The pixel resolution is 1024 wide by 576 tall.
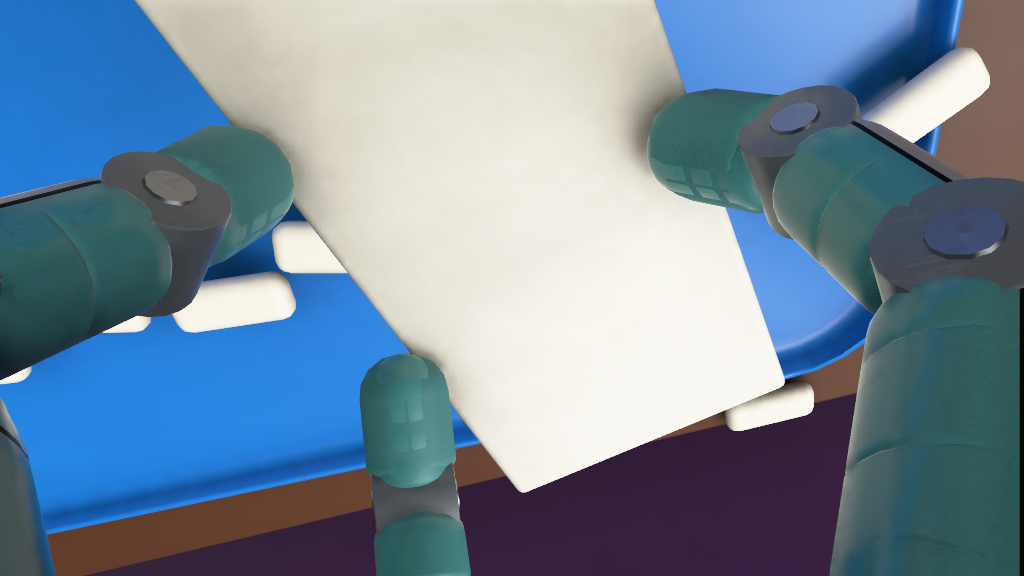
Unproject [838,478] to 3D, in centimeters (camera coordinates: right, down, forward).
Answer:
(32.1, 18.7, 70.4)

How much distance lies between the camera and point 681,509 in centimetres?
72.0

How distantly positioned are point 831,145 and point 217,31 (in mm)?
89

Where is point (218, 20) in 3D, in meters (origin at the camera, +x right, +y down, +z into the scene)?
(-0.044, -0.040, 0.107)

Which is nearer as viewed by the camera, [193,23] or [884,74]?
[193,23]

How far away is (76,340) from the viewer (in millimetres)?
82

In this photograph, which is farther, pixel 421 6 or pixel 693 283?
pixel 693 283

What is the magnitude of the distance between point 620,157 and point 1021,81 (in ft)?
0.985

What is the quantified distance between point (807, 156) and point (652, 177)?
1.58 inches

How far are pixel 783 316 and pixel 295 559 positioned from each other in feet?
2.033

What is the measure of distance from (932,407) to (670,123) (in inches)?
2.64

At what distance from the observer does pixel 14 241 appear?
0.242 feet

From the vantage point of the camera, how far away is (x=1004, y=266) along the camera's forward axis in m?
0.067

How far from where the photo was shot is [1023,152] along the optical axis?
35.1 cm

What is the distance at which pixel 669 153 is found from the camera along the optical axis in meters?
0.116

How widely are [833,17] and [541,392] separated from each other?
8.90 inches

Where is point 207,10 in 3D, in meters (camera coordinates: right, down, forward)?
(-0.045, -0.041, 0.106)

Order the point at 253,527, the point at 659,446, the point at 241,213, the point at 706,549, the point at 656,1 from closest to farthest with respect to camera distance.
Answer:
the point at 241,213 < the point at 656,1 < the point at 253,527 < the point at 706,549 < the point at 659,446

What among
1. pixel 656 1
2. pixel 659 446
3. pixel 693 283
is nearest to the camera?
pixel 693 283

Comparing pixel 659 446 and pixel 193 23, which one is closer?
pixel 193 23

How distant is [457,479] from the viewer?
46.2cm

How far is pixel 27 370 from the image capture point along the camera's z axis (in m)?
0.332

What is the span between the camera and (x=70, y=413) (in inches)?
15.11
